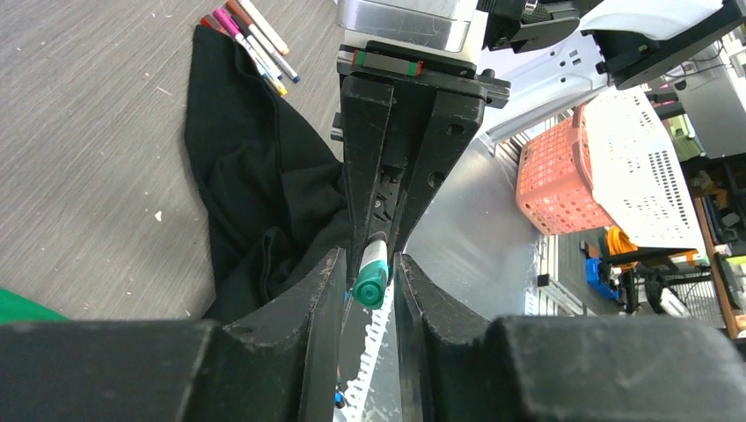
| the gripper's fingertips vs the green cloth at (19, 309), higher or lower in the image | Higher |
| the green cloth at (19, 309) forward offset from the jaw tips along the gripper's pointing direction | 51 millimeters |
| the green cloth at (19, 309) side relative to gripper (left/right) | Left |
